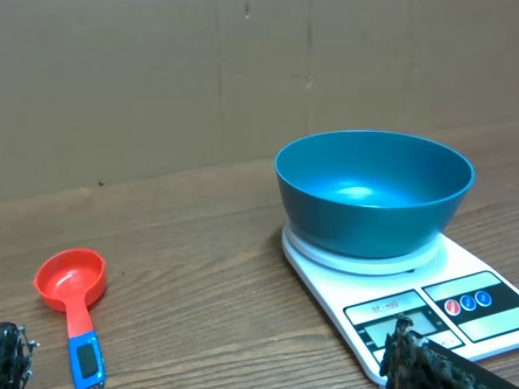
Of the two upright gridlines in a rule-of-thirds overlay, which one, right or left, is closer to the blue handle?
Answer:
Left.
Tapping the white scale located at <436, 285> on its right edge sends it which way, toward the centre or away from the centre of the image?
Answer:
Toward the centre.
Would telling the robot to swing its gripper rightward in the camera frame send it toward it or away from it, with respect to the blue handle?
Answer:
Away from it.
